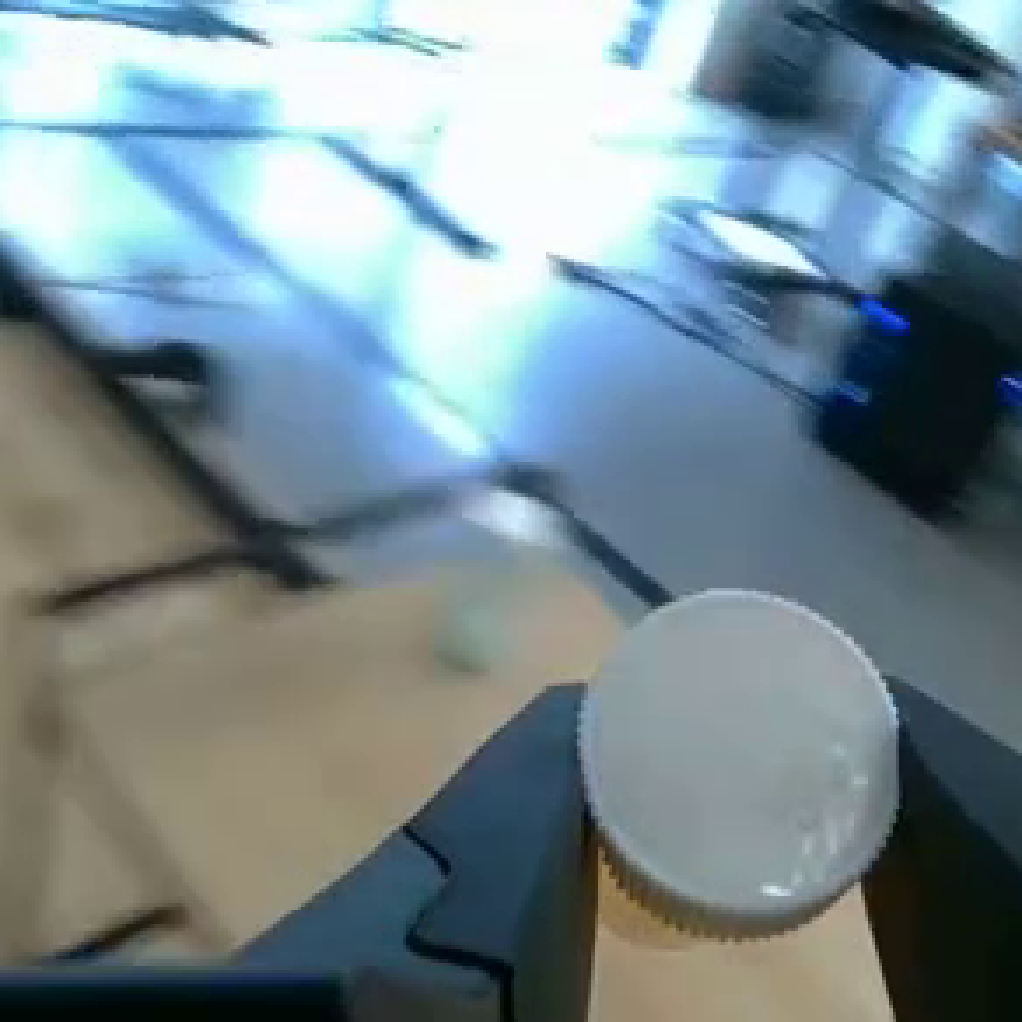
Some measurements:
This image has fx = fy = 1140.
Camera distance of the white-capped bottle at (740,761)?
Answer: Its depth is about 9 cm.
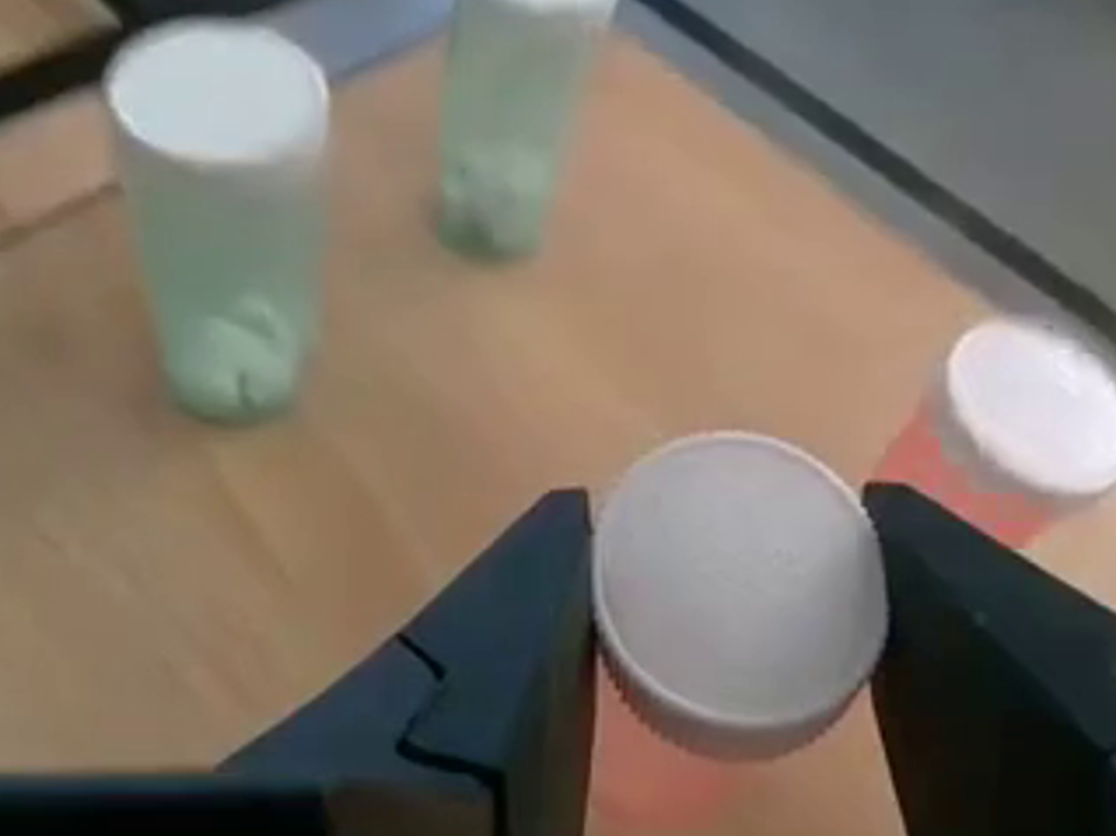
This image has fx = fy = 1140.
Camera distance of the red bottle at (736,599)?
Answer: Its depth is about 9 cm.
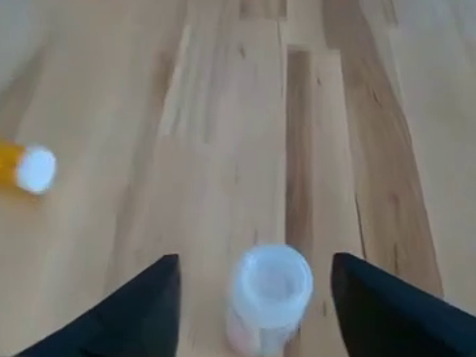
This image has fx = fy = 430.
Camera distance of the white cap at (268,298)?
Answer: Its depth is about 16 cm.
